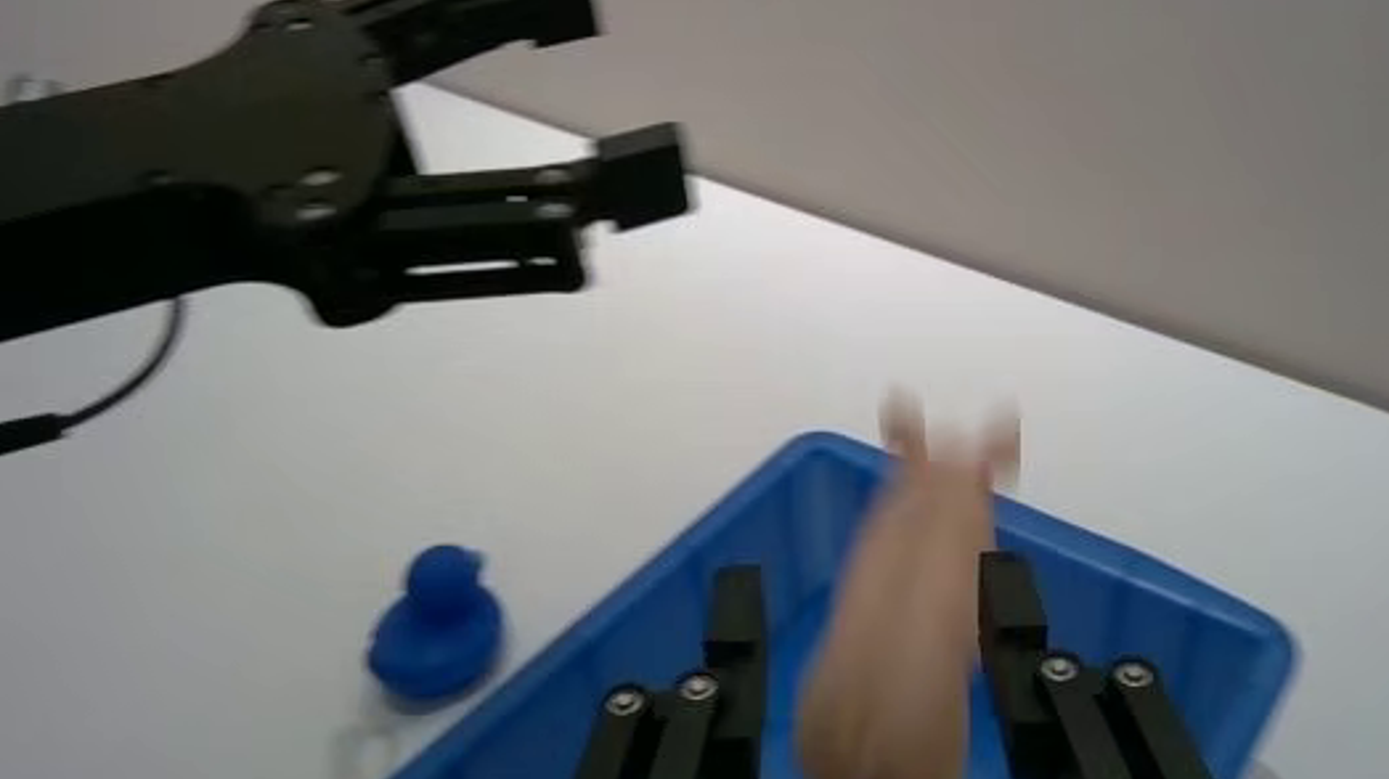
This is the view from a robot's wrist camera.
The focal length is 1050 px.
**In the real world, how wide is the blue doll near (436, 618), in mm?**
44 millimeters

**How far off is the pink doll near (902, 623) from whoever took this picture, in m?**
0.164 meters

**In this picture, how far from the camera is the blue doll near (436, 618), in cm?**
37.1 centimeters

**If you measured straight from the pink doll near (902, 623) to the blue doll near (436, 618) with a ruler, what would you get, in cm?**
26.4 centimeters

